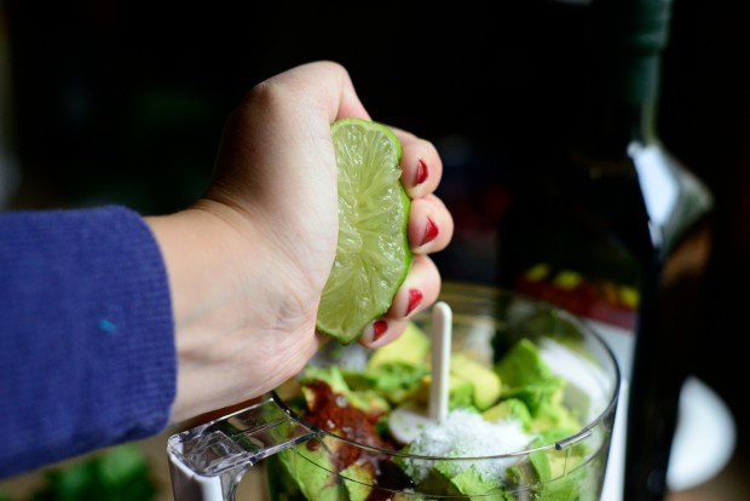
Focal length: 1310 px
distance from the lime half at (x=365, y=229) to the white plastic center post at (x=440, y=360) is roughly 43 mm
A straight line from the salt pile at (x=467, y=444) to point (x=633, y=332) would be 140 mm long.
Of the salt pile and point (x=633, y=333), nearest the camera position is the salt pile.
